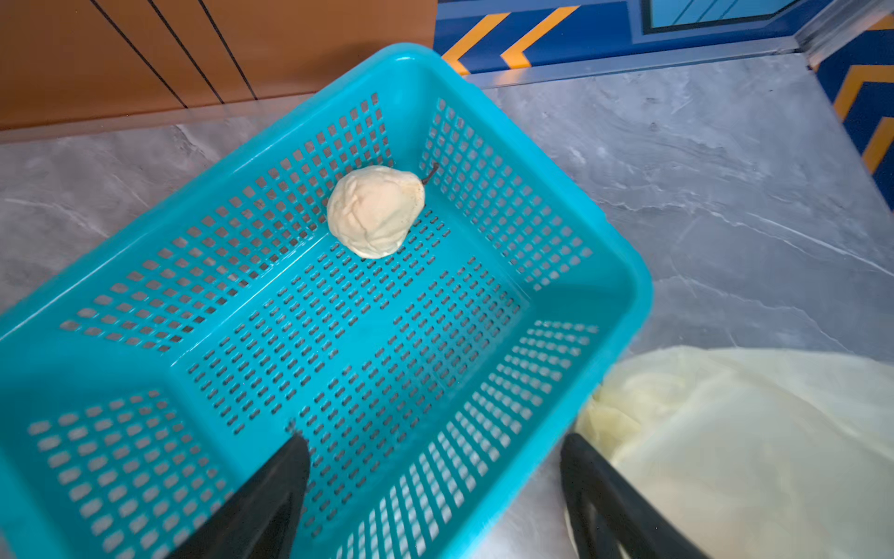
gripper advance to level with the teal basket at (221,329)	6.4 inches
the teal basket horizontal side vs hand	Left
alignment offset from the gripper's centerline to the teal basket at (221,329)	Left by 7.4 inches, down by 3.0 inches
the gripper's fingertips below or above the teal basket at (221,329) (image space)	Below
